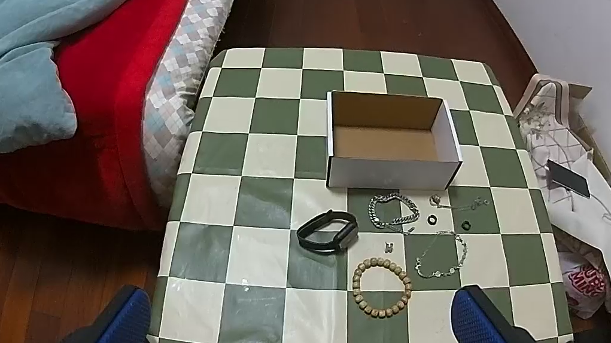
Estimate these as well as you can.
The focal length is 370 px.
At what distance from the camera does the box @ <383, 143> appear? Reply in plain English.
From the lens, the box @ <383, 143> is about 54.3cm away.
Width of the black wristwatch @ <327, 218> please. Reply in plain English.
Edge to edge, the black wristwatch @ <327, 218> spans 5.3cm.
Could you estimate how far the black wristwatch @ <327, 218> is from the camera? Reply in plain English.
The distance from the camera to the black wristwatch @ <327, 218> is 46.3cm.
What is the distance between the box @ <383, 143> and the black wristwatch @ <327, 218>, measured point to point? Reply in plain English.
The actual distance between the box @ <383, 143> and the black wristwatch @ <327, 218> is close to 16.1cm.
